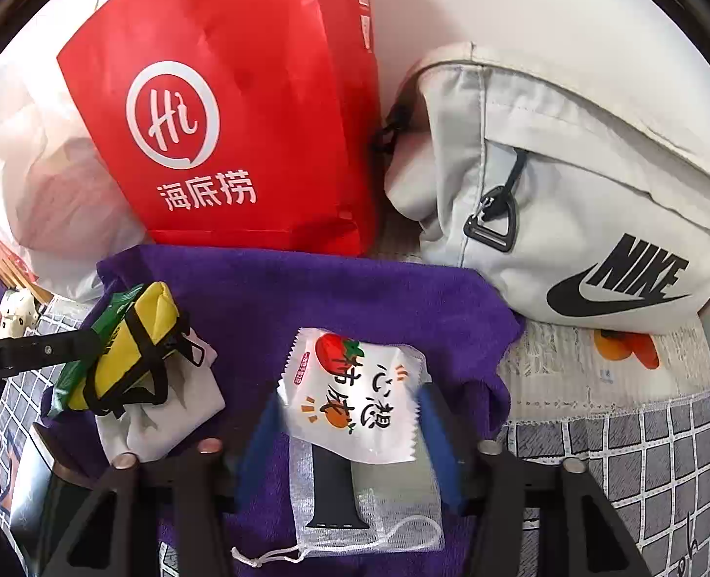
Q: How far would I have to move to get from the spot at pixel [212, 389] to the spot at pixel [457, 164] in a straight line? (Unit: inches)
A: 8in.
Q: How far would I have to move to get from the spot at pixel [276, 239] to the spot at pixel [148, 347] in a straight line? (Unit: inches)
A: 5in.
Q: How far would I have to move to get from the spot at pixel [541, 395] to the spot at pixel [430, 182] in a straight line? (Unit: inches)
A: 6in.
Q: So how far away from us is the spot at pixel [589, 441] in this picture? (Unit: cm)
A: 13cm.
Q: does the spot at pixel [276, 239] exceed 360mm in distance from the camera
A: No.
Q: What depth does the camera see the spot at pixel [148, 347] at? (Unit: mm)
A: 147mm.
